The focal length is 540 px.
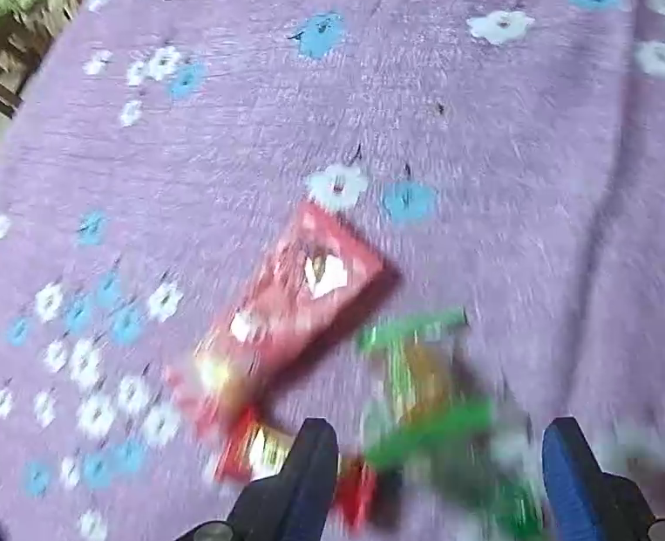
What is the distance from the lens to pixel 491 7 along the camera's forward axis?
20.9 centimetres

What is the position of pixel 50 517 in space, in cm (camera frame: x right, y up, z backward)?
(-16.1, -12.8, -24.0)

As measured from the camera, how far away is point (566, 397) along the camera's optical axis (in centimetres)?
15.4

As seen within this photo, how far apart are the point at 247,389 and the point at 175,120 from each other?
0.16 m

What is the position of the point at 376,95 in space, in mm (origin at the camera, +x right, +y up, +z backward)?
(17, 75, -220)

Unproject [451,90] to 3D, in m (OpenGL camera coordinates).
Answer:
(0.046, 0.073, -0.204)

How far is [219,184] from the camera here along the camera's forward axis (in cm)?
24.5

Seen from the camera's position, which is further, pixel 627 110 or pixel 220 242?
pixel 220 242

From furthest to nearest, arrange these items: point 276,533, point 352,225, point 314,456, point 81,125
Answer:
point 81,125 > point 352,225 > point 314,456 > point 276,533

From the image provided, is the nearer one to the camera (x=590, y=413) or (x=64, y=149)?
(x=590, y=413)

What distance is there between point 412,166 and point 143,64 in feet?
0.67

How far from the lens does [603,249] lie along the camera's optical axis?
16.0 centimetres

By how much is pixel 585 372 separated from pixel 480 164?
3.31 inches

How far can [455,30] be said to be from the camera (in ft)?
0.70

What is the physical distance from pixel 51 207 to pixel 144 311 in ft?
0.41

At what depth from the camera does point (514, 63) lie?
0.19 meters

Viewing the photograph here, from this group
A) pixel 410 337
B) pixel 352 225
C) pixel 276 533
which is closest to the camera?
pixel 276 533

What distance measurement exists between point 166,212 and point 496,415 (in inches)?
7.13

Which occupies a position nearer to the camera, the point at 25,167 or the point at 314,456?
the point at 314,456

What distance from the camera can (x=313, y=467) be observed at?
4.12 inches

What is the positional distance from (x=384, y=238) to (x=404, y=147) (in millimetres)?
39

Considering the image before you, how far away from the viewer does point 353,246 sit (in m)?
0.19

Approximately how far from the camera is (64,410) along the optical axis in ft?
0.83
